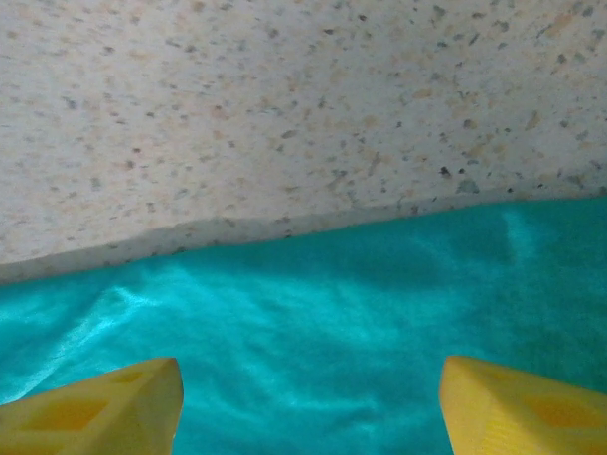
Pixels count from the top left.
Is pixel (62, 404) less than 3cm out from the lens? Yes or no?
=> No.
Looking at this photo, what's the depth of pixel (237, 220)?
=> Close to 13.3cm.
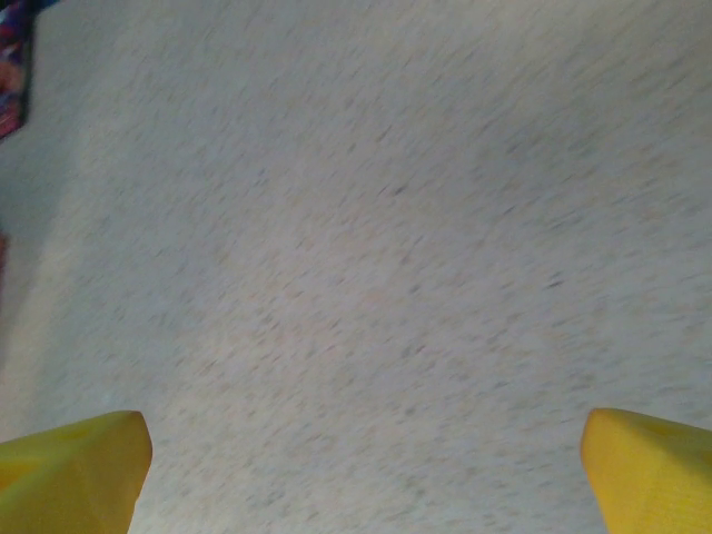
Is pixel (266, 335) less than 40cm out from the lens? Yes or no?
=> Yes.
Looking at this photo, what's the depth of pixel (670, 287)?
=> Close to 19.6cm.
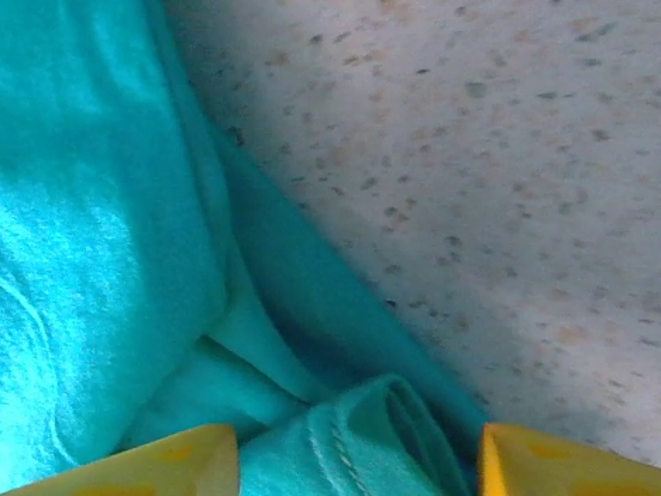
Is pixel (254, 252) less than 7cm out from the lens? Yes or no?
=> No.
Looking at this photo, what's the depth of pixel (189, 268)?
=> Close to 10.6cm.
